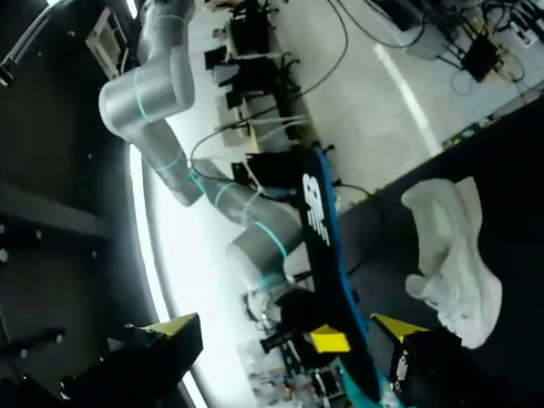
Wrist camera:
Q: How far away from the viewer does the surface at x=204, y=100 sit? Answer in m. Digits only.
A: 3.57
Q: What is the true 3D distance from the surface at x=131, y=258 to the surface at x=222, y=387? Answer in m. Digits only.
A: 2.32
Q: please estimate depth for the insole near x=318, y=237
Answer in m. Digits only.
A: 0.19
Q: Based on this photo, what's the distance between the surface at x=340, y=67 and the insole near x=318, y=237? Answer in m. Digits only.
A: 2.16
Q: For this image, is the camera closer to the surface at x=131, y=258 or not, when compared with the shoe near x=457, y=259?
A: Nope.
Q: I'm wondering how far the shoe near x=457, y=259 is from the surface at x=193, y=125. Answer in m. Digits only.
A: 3.83
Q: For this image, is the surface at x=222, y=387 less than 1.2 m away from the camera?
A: Nope.
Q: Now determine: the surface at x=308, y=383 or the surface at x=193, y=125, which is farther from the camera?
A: surface at x=193, y=125
